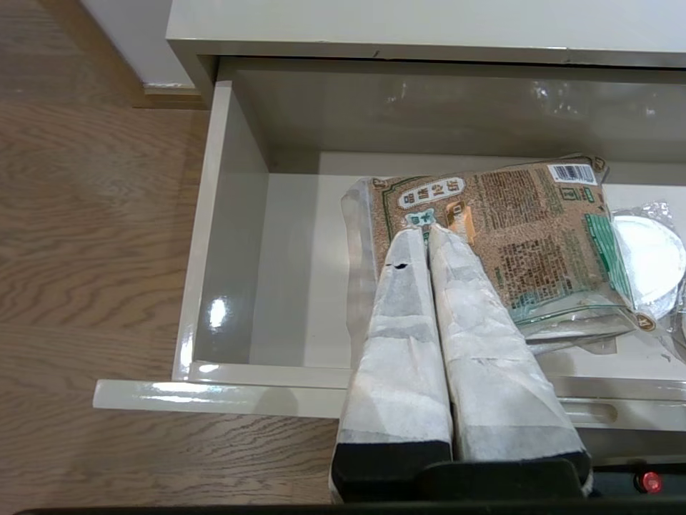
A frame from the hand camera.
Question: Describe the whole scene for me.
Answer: A pale, glossy drawer is open above a brown wood-grain floor, with a brown and green printed packet and a round white item in clear plastic inside it. Two gripper fingers wrapped in whitish tape reach in from the bottom of the view towards the packet.

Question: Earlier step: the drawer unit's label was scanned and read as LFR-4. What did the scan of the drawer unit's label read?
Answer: LFR-4

Question: What's the spatial distance between pixel x=240, y=282 and pixel x=655, y=281, in inches? Round it.
Answer: ~17in

Question: What's the as-the-crow-flies distance from the brown-and-green printed packet @ x=534, y=236 to pixel x=133, y=476, in inches? Round it.
Answer: ~33in

Question: Say the depth of the brown-and-green printed packet @ x=534, y=236. Report lengths in inches. Round it.
Answer: ~19in

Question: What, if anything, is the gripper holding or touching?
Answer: The gripper's fingertips are at the printed packet and seem to be touching or pinching its edge.

Question: How much farther away does pixel x=133, y=476 sit than pixel x=608, y=360, in inches? Round it.
Answer: ~16in

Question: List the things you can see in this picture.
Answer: An open drawer, a printed packet, a round white item in clear plastic, two wrapped gripper fingers, a red button and a wooden floor.

